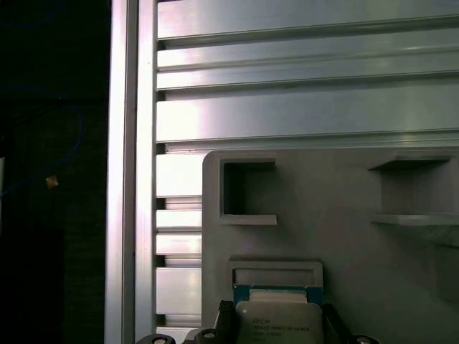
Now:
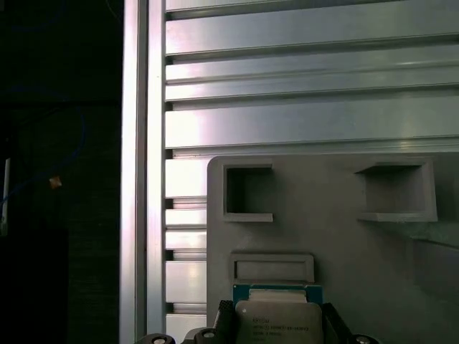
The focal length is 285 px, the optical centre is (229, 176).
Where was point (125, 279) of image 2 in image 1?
[111, 286]
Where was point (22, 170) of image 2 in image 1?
[18, 170]
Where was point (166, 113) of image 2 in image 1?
[158, 103]
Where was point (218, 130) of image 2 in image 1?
[215, 121]
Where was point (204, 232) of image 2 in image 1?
[199, 236]
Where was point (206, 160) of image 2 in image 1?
[202, 155]
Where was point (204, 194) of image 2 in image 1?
[199, 193]
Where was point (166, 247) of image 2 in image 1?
[157, 252]
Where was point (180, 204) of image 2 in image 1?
[172, 204]
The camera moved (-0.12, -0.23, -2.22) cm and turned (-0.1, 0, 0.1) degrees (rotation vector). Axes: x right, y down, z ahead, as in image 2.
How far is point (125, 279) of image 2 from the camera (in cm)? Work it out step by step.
In image 1: (111, 286)
Lens distortion: small
With the camera's turn undone = (111, 286) rotated by (0.1, 0, -0.1) degrees = (111, 286)
Parallax in x = 111 - 125 = -14 px
Pixels from centre = 111 - 229 = -118 px
Depth = (focal length * move right - pixels from centre * move ahead) / parallax = (285 * (-0.12) - (-118) * (-2.22)) / (-14) = (-34.2 - 261.96) / (-14) = -296.16 / (-14) = 21.2 cm
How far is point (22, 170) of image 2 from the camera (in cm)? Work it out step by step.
In image 1: (18, 170)
Lens distortion: small
With the camera's turn undone = (18, 170) rotated by (0.1, 0, -0.1) degrees = (18, 170)
Parallax in x = 18 - 22 = -4 px, too small to triangulate
Depth by eye ≈ 121.3 cm
